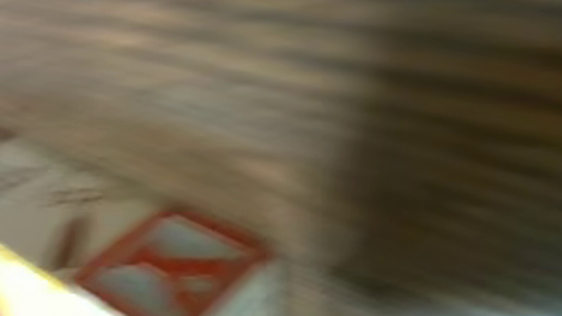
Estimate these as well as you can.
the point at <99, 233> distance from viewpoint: 0.120 meters.
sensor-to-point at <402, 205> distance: 0.087 meters.
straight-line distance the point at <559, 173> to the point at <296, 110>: 0.041 meters.
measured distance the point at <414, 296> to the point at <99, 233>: 0.067 meters.
